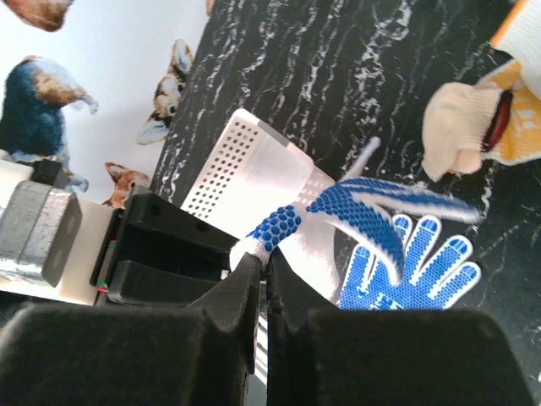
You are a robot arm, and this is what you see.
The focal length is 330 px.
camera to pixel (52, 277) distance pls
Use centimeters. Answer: From where the picture was taken, pixel (52, 277) is about 15.9 cm away.
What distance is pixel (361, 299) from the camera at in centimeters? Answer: Relative to the camera, pixel (361, 299) sits at a depth of 46.2 cm.
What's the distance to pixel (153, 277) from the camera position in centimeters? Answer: From the lens, pixel (153, 277) is about 18.9 cm away.
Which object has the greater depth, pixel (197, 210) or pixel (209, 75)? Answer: Comparing pixel (197, 210) with pixel (209, 75), the object at greater depth is pixel (209, 75).
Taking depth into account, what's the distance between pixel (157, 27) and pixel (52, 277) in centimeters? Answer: The distance from pixel (157, 27) to pixel (52, 277) is 82.4 cm.
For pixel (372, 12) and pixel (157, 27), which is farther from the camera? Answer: Comparing pixel (157, 27) and pixel (372, 12), the more distant object is pixel (157, 27).
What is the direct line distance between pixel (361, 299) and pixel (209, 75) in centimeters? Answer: Taking depth into account, pixel (361, 299) and pixel (209, 75) are 60.9 cm apart.
